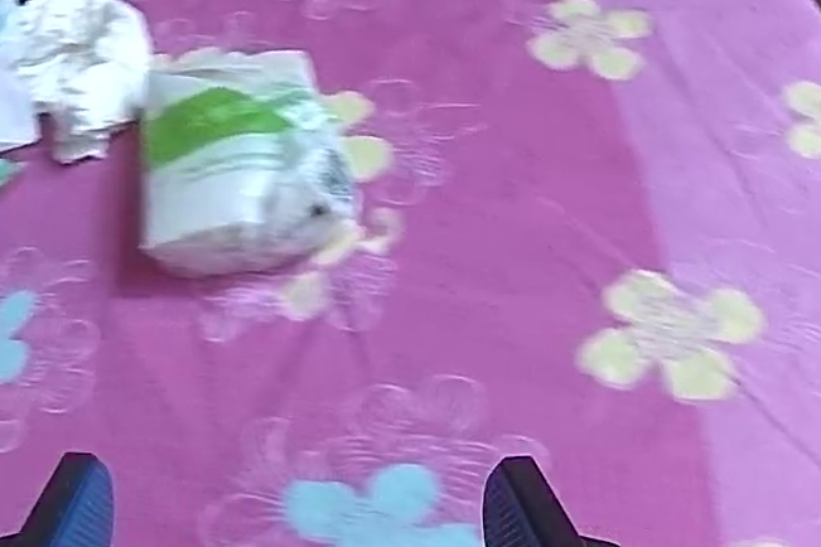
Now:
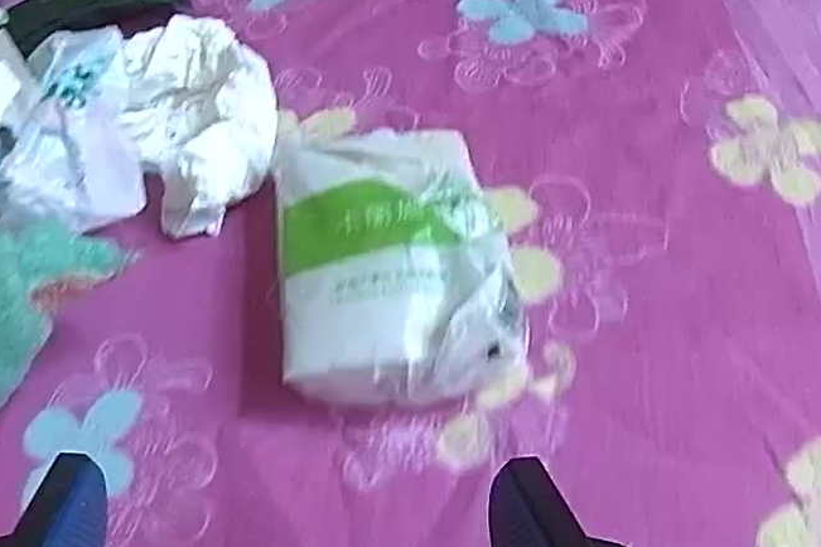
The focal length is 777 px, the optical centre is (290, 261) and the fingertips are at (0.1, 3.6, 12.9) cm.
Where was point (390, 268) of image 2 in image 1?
[230, 153]
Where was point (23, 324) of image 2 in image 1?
out of view
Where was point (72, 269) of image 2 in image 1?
out of view
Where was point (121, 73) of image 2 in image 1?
[16, 31]
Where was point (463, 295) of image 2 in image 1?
[289, 166]
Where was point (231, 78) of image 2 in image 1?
[109, 28]
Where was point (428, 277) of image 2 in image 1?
[262, 158]
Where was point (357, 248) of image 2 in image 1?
[203, 141]
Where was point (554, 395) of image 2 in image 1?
[383, 251]
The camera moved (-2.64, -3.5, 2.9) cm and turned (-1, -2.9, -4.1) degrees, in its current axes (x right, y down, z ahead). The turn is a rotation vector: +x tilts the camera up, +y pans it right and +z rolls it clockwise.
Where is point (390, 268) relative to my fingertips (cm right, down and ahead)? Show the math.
Same point in image 1: (230, 153)
Lens distortion: small
Corrected for the turn = (230, 153) rotated by (1, 2.9, 4.1) degrees = (278, 137)
Disparity in y = 137 - 268 = -131 px
Pixels from centre = 137 - 261 = -124 px
Depth = (focal length × move down - pixels from centre × move ahead) / disparity = (777 × (-3.5) - (-124) × 2.9) / (-131) = (-2719.5 - (-359.6)) / (-131) = -2359.9 / (-131) = 18.0 cm
Right of the camera = (x - centre x) × depth / focal length = (390 - 290) × 18.0 / 777 = 2.3 cm
Down from the camera = (y - centre y) × depth / focal length = (268 - 261) × 18.0 / 777 = 0.2 cm
Offset = (right, down, depth) - fingertips = (2.3, 0.2, 18.0) - (0.1, 3.6, 12.9) = (2.2, -3.4, 5.1) cm
Is that point where the fingertips would close? no
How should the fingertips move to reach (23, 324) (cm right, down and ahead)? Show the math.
Same point in image 1: out of view, so can't triangulate
Estimated depth ≈ 17.4 cm
Right of the camera ≈ -6.3 cm
Down from the camera ≈ 1.5 cm
Offset = (right, down, depth) - fingertips = (-6.3, 1.5, 17.4) - (0.1, 3.6, 12.9) = (-6.4, -2.1, 4.5) cm
Is that point where the fingertips would close? no
